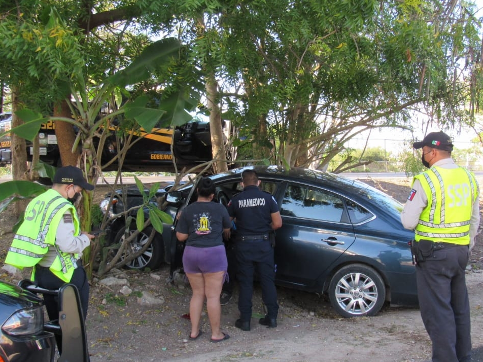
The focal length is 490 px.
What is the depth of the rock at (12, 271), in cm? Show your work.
Edges: (1, 267), (20, 275)
Physical size ≈ 28.0 cm
Size in the image = √((20 - 1)² + (275 - 267)²) = 21 px
Depth = focal length · physical size / size in the image = 490 · 28.0 / 21 = 653.3 cm
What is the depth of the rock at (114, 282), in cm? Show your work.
Edges: (98, 282), (128, 282)
Physical size ≈ 37.9 cm
Size in the image = 128 - 98 = 30 px
Depth = focal length · physical size / size in the image = 490 · 37.9 / 30 = 619.0 cm
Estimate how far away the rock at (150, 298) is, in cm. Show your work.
Edges: (137, 299), (164, 301)
Physical size ≈ 32.8 cm
Size in the image = √((164 - 137)² + (301 - 299)²) = 27 px
Depth = focal length · physical size / size in the image = 490 · 32.8 / 27 = 595.3 cm
